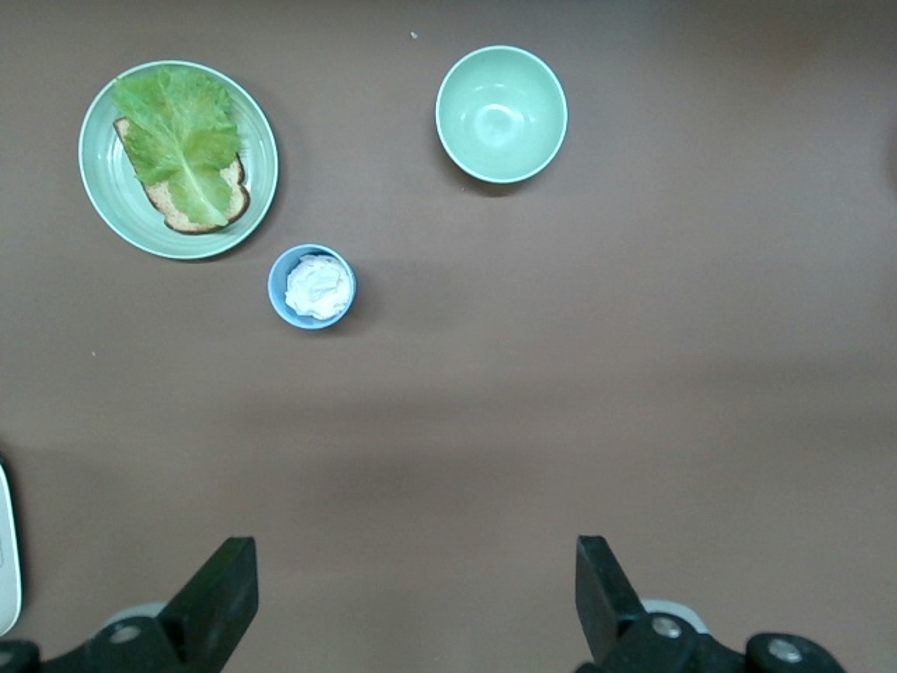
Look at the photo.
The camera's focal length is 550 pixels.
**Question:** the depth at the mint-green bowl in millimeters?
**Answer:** 586

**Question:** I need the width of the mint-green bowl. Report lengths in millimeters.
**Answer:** 134

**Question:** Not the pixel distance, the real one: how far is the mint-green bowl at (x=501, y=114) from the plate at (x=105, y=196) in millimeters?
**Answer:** 426

